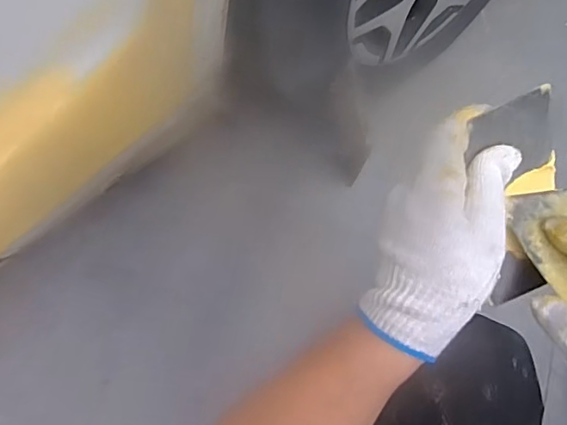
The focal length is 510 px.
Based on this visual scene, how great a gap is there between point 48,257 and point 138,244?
0.466 ft

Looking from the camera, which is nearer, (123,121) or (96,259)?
(123,121)

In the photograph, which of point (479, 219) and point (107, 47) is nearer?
point (479, 219)

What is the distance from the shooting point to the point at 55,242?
2.952 ft

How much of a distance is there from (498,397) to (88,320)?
64.6 centimetres

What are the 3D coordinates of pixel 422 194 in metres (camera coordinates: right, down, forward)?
(0.084, -0.011, 0.301)

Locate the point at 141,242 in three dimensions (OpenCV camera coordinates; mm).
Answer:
(-230, 43, 900)

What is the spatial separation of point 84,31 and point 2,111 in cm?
7.8

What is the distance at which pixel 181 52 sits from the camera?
18.02 inches

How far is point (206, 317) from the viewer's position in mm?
881

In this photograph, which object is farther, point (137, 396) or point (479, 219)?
point (137, 396)

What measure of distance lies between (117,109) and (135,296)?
0.51 metres

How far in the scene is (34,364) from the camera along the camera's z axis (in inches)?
35.47

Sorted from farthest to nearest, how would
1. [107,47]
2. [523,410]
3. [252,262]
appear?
[252,262] > [523,410] > [107,47]

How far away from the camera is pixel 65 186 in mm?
503

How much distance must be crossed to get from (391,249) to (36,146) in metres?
0.28

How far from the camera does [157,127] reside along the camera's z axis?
0.54 metres

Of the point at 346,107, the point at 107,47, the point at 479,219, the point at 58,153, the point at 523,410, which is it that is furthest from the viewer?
the point at 346,107

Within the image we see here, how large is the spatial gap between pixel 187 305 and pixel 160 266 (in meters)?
0.08

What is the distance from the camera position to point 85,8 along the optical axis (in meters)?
0.35

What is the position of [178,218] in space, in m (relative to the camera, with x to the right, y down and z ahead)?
(-0.169, 0.005, 0.887)

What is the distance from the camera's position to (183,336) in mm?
889

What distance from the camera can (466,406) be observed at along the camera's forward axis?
55.6cm
